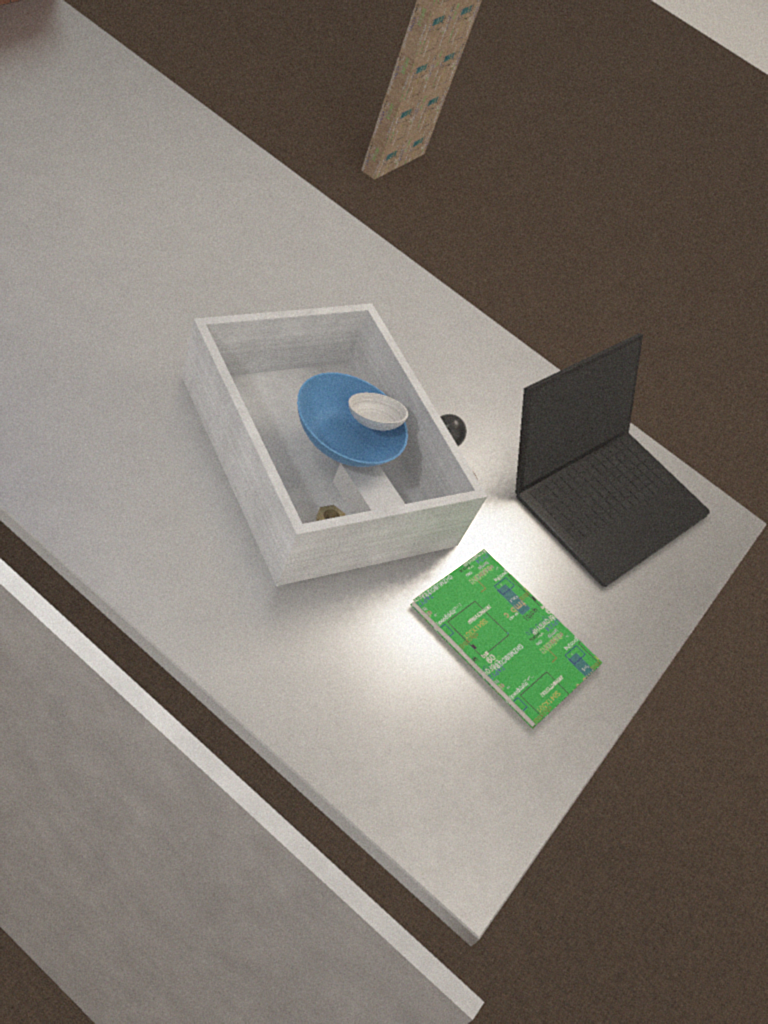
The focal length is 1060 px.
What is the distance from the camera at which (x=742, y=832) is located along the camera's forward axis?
2.406 m

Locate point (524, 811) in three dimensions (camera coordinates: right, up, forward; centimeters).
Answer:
(17.9, -38.1, 134.9)

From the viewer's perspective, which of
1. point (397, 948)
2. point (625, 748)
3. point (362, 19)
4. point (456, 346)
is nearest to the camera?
point (397, 948)

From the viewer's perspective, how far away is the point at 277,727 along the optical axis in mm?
1319

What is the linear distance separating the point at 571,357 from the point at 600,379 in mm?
1625

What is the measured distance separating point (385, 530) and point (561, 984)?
1134 millimetres

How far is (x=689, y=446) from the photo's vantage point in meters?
3.208

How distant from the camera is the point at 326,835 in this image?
2.109m

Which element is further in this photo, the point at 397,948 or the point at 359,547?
the point at 359,547

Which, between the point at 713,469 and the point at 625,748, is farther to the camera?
the point at 713,469

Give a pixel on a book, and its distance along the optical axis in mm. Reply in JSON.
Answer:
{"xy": [507, 636], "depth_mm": 1498}

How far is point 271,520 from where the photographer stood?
56.16 inches

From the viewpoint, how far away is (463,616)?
149.7cm

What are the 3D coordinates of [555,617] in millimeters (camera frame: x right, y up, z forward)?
(250, -154, 1546)

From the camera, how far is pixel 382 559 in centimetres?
152.2

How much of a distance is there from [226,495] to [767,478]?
2200mm

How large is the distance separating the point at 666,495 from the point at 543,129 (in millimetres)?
2792

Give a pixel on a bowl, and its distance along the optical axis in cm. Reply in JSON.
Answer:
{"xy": [377, 411], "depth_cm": 160.6}

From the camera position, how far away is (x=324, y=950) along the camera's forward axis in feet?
3.516
